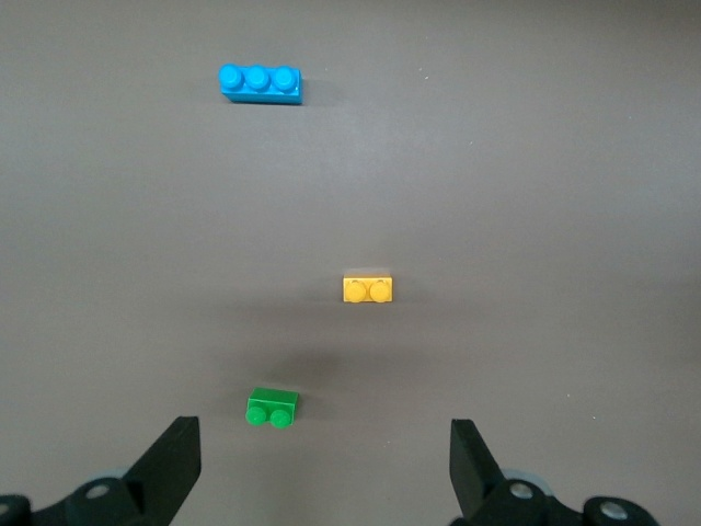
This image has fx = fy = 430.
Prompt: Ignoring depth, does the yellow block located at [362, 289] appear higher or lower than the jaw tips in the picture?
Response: higher

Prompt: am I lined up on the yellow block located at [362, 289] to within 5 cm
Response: yes

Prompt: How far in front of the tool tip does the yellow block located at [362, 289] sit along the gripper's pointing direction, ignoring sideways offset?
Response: 369 mm

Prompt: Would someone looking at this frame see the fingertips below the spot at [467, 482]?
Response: no

